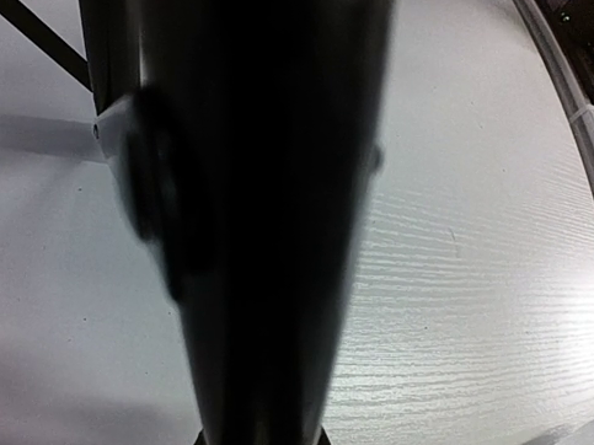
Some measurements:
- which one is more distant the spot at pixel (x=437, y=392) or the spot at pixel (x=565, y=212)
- Between the spot at pixel (x=437, y=392) and the spot at pixel (x=565, y=212), the greater distance from the camera belongs to the spot at pixel (x=565, y=212).
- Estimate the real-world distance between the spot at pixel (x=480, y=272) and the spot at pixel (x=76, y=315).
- As the crow flies, the spot at pixel (x=480, y=272) to the spot at pixel (x=76, y=315) is 19.1 centimetres.
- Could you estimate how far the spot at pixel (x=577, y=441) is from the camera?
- Along the camera's viewing axis, the spot at pixel (x=577, y=441) is 18.2 centimetres out.
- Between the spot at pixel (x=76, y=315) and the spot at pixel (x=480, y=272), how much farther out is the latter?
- The spot at pixel (x=480, y=272) is more remote from the camera than the spot at pixel (x=76, y=315) by 6.2 centimetres.
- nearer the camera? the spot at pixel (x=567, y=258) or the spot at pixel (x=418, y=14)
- Looking at the spot at pixel (x=567, y=258) and the spot at pixel (x=418, y=14), the camera sits closer to the spot at pixel (x=567, y=258).
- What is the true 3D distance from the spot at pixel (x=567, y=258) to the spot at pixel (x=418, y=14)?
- The distance from the spot at pixel (x=567, y=258) to the spot at pixel (x=418, y=14) is 20.8 centimetres.
